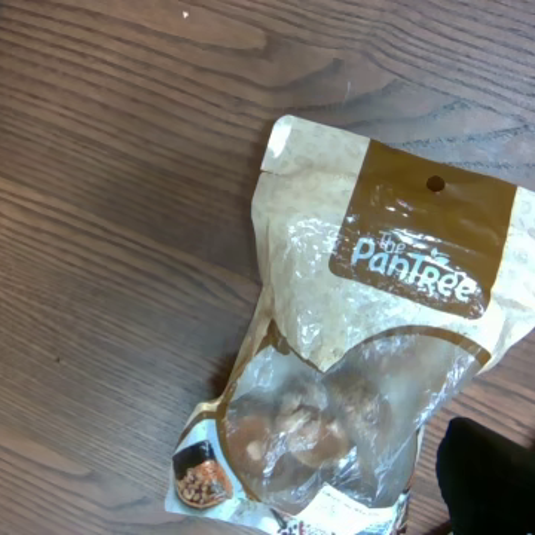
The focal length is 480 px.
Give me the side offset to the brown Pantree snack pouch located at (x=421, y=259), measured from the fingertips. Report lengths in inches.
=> right by 3.8 inches
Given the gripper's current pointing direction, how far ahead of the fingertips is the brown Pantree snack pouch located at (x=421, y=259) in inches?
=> ~4.8 inches
